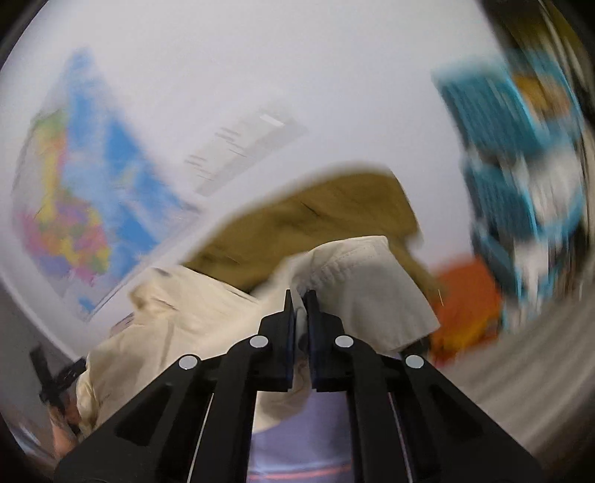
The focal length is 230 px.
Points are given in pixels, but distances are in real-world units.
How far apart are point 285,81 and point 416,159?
331 mm

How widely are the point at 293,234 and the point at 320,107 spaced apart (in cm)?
26.1

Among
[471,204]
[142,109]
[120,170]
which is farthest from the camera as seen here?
[471,204]

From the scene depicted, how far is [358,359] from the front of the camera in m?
0.068

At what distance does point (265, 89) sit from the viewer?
366 mm

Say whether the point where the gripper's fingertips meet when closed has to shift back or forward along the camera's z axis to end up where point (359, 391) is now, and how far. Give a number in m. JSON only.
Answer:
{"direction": "back", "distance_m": 0.075}

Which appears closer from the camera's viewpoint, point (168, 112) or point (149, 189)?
point (168, 112)

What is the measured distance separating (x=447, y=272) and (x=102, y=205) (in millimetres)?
1035

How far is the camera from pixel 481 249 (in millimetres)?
517

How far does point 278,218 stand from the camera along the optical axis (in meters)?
0.382

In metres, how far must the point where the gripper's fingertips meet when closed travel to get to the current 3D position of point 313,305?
0.024

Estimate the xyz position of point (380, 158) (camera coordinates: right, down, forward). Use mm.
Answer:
(184, -179, 453)

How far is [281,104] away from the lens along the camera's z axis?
1.270 ft

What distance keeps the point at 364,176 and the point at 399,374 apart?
0.415 m

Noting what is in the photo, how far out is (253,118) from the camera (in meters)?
0.398

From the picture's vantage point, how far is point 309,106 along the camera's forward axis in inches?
15.52

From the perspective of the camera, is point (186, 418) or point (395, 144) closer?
point (186, 418)

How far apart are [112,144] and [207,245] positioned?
33.5cm

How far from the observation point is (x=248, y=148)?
43.2 centimetres

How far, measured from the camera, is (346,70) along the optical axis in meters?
0.354

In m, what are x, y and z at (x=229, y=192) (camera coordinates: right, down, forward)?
(-0.148, -0.104, 0.481)

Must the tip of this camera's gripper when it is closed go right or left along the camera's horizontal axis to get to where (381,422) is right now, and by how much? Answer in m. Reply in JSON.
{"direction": "right", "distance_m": 0.021}

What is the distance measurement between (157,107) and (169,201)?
227mm

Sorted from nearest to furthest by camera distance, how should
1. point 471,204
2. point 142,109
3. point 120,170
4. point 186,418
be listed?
point 186,418 → point 142,109 → point 120,170 → point 471,204

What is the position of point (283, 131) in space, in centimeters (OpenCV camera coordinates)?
(-2.6, -21.8, 42.0)

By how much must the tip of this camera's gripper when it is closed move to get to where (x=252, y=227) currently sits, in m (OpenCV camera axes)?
(-0.079, -0.058, 0.268)
